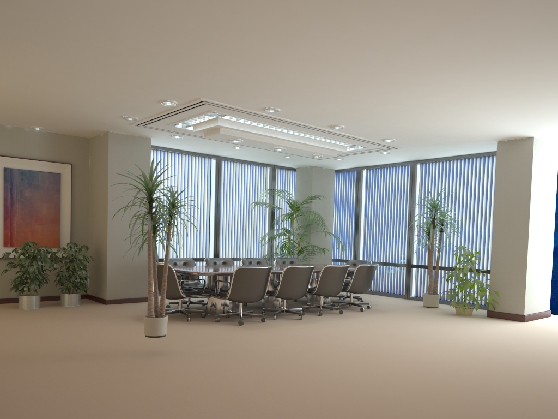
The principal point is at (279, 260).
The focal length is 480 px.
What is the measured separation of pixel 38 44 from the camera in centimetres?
458

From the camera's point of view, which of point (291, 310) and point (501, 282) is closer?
point (291, 310)

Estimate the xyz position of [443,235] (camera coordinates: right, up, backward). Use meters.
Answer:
(3.47, 0.53, -10.16)

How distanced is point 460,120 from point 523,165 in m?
1.83

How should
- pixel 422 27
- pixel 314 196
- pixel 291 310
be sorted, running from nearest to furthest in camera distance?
pixel 422 27 → pixel 291 310 → pixel 314 196

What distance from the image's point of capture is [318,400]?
3797mm

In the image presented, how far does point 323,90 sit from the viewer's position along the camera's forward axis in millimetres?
5739

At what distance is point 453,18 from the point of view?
3.80 meters

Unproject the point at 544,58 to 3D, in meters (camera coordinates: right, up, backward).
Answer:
(2.51, 1.91, -4.54)

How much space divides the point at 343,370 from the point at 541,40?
3.44 m

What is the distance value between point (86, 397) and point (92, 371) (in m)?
0.76

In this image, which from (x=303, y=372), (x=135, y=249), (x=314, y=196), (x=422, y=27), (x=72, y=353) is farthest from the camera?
(x=314, y=196)

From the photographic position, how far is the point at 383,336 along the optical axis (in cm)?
644

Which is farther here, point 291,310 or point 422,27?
point 291,310

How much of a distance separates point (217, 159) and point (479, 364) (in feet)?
24.2

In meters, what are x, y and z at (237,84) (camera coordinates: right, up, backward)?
(-0.48, 2.05, -5.59)

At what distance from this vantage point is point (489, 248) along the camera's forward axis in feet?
30.8

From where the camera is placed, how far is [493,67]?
15.8 ft

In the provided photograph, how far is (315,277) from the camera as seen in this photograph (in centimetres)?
923

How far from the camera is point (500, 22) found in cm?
383

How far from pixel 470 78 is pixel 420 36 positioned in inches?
51.4

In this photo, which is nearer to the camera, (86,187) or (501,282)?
(501,282)

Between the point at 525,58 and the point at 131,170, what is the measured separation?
6.49 metres
